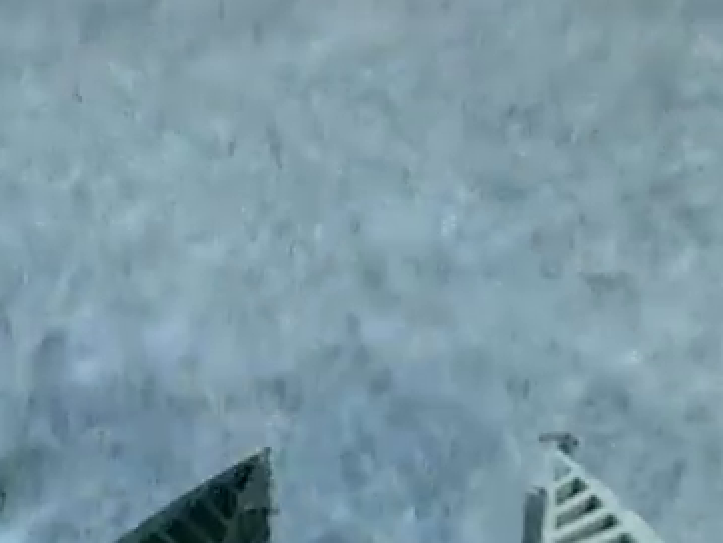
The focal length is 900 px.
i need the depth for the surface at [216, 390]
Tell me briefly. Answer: The surface at [216, 390] appears at a camera distance of 14.7 cm.
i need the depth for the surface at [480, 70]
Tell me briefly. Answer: The surface at [480, 70] appears at a camera distance of 16.2 cm.
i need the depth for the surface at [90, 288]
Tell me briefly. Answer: The surface at [90, 288] appears at a camera distance of 15.5 cm.
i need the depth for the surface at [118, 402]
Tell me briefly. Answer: The surface at [118, 402] appears at a camera distance of 14.8 cm.
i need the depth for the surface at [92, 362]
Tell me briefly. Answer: The surface at [92, 362] appears at a camera distance of 15.0 cm.
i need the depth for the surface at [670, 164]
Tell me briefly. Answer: The surface at [670, 164] appears at a camera distance of 15.3 cm.
